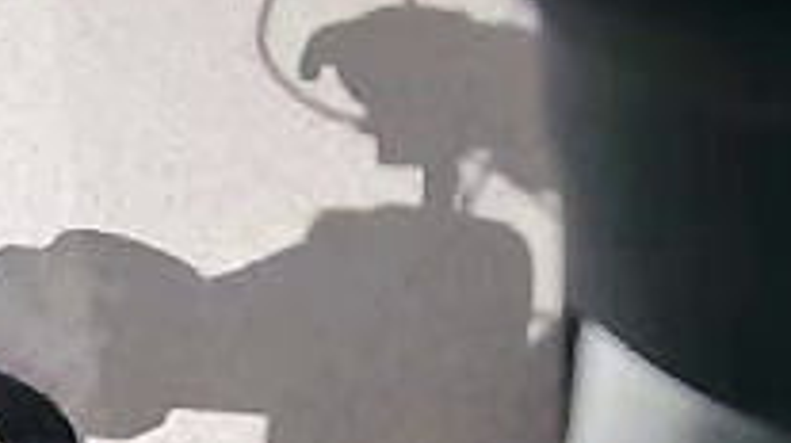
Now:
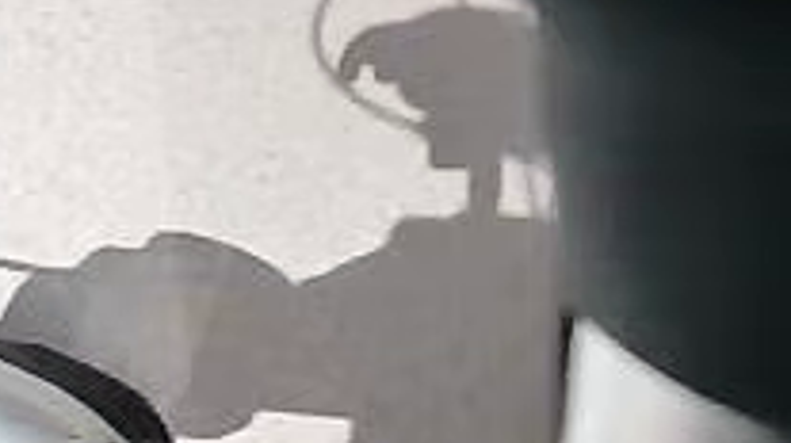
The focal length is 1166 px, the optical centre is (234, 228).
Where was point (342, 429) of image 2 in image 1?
[257, 426]
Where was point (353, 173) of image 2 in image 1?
[265, 166]
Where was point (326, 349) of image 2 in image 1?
[237, 345]
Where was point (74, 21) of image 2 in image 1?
out of view
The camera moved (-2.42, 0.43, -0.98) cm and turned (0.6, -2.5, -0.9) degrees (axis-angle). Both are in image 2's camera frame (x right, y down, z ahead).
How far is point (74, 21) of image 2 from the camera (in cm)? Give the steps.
Same point in image 1: out of view, so can't triangulate
Depth ≈ 63.9 cm
